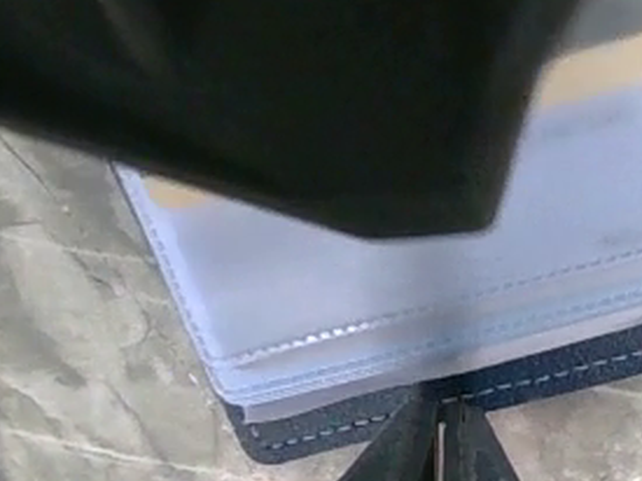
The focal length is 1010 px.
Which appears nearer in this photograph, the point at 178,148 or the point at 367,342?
the point at 178,148

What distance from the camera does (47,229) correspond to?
16.4 centimetres

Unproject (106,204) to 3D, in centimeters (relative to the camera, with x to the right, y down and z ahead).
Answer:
(-3.2, -0.5, 16.0)

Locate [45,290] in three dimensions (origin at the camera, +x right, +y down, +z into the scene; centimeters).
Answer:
(-4.3, 0.8, 16.8)

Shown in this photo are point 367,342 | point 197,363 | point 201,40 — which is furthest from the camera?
point 197,363

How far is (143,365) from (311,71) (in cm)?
11.0

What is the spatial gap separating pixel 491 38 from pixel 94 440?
13.1cm

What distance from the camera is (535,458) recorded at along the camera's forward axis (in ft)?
0.510

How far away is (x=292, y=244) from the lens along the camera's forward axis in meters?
0.139

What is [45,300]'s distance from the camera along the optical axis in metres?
0.168

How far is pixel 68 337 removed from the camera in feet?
0.555

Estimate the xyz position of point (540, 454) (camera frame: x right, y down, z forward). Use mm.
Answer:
(35, 34, 155)

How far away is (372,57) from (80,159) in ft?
0.337

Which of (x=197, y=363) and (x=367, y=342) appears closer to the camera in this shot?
(x=367, y=342)

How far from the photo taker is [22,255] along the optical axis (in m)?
0.167

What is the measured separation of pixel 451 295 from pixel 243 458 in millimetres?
52

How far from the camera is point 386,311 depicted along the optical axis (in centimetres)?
14.0

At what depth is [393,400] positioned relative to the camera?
0.485 ft

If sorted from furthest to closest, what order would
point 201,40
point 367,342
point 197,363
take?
point 197,363 → point 367,342 → point 201,40

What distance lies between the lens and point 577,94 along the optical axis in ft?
0.401

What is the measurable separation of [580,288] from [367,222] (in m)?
0.058
